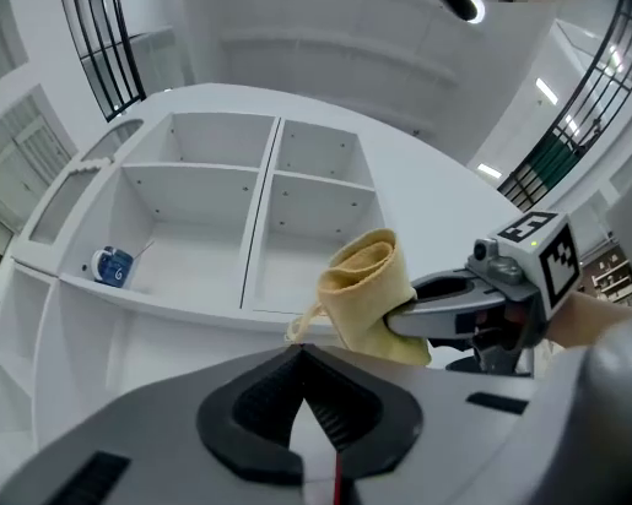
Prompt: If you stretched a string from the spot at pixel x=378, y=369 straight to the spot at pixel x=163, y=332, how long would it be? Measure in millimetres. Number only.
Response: 575

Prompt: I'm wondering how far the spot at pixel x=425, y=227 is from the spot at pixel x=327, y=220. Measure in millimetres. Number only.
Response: 525

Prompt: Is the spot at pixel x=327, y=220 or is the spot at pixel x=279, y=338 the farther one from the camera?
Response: spot at pixel x=327, y=220

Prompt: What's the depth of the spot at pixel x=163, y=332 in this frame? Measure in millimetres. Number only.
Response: 393

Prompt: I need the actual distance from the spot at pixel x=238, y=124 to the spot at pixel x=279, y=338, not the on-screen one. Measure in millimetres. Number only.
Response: 716

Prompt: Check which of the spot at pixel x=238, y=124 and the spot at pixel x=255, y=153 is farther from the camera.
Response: spot at pixel x=255, y=153

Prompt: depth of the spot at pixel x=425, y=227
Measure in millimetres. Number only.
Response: 787

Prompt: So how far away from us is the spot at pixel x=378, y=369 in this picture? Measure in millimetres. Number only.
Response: 75

